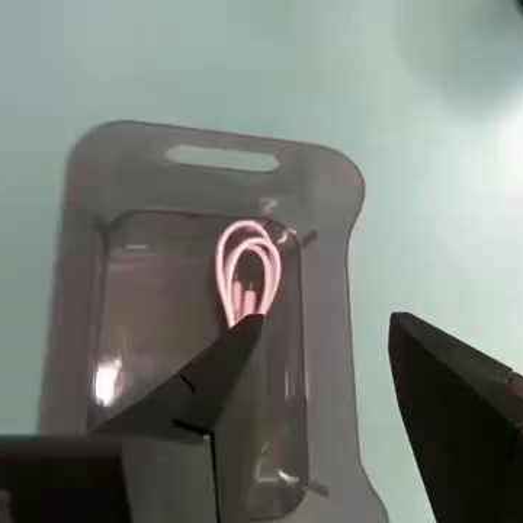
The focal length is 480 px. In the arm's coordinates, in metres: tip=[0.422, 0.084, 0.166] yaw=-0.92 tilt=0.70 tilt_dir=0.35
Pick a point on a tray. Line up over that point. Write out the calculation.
Tray: pixel (122, 204)
Spot straight below the gripper: (237, 379)
Gap right in the picture ≈ -0.070 m
Gap up in the picture ≈ 0.093 m
Picture right, in the arm's axes = (cos(yaw), sin(yaw)) = (cos(-0.92), sin(-0.92)) = (0.606, -0.796)
Picture up, in the arm's axes = (-sin(yaw), cos(yaw)) = (0.796, 0.606)
Move = gap right × picture right + gap up × picture up = -0.070 × (0.606, -0.796) + 0.093 × (0.796, 0.606) = (0.032, 0.112) m
Goal = tip + move = (0.422, 0.084) + (0.032, 0.112) = (0.454, 0.196) m
Distance to move = √(0.032² + 0.112²) = 0.116 m
Lined up already (within 0.02 m)? 0.116 ≥ 0.02, so no
